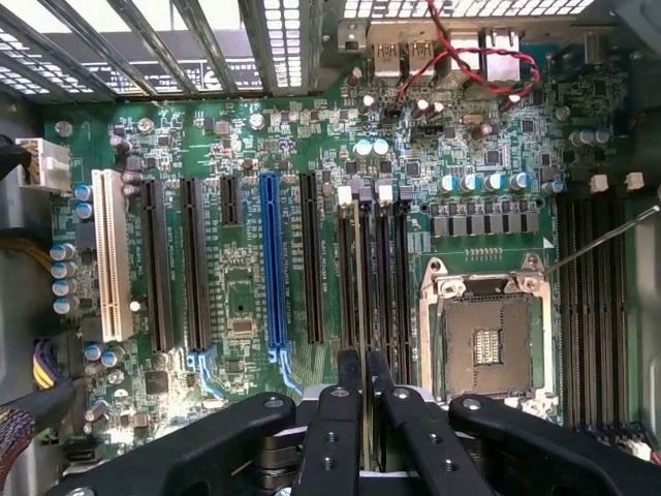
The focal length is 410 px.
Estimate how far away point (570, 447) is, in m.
0.083
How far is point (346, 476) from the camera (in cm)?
7.3
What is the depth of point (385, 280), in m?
0.223
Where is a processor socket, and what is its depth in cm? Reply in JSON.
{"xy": [482, 336], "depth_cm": 22.9}
